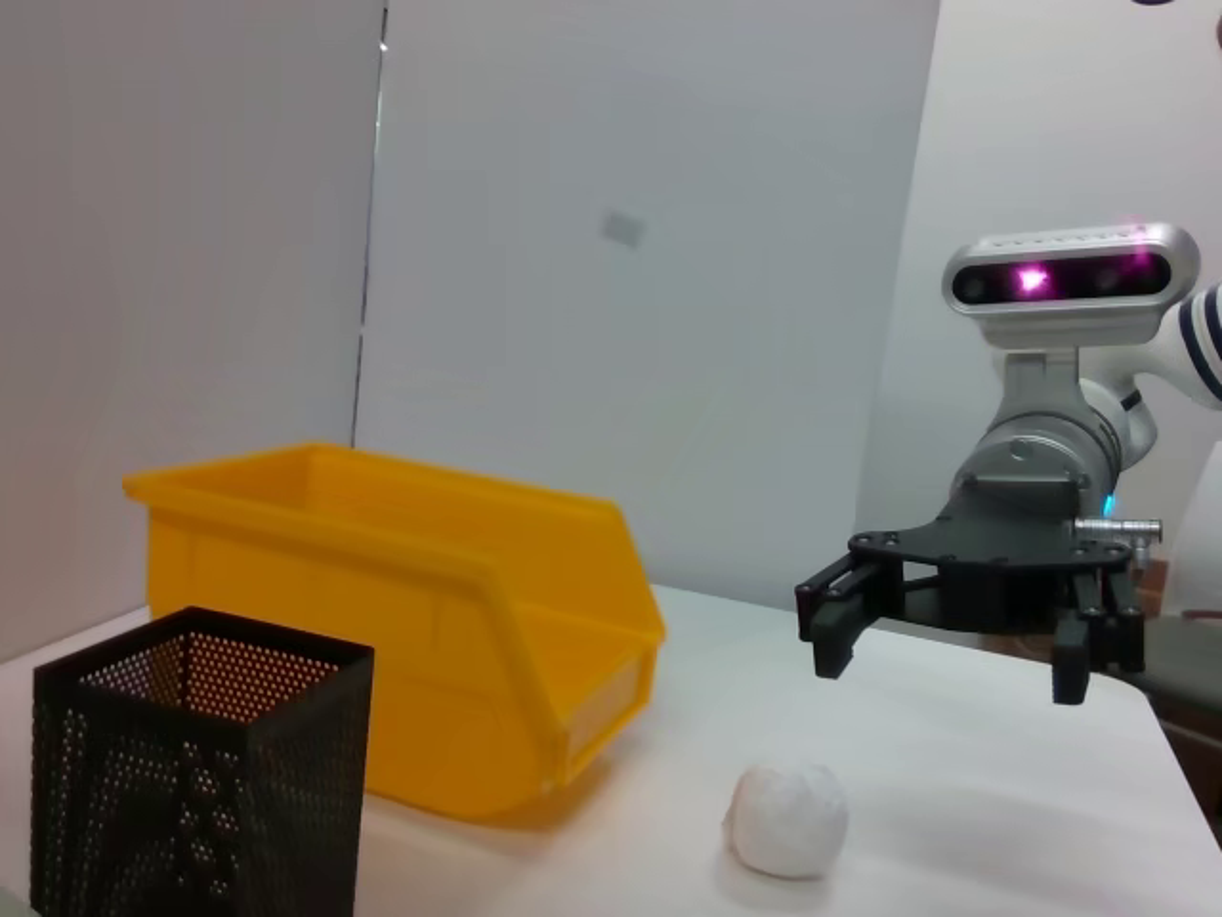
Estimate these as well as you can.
**Question:** Please check if the white paper ball's width goes beyond 4 inches. Reply YES or NO.
**Answer:** NO

**Question:** Estimate the camera's range to the white paper ball.
**Answer:** around 18.8 inches

